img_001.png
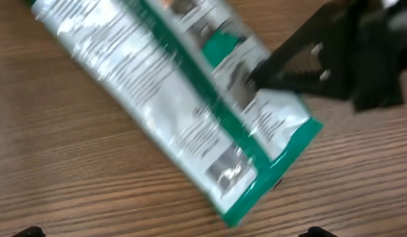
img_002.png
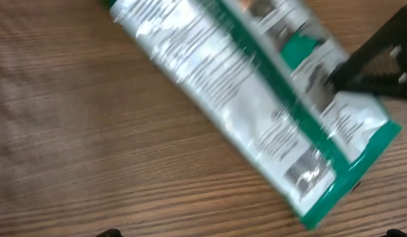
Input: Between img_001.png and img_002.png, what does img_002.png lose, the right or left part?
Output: right
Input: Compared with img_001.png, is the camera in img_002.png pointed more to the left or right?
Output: left
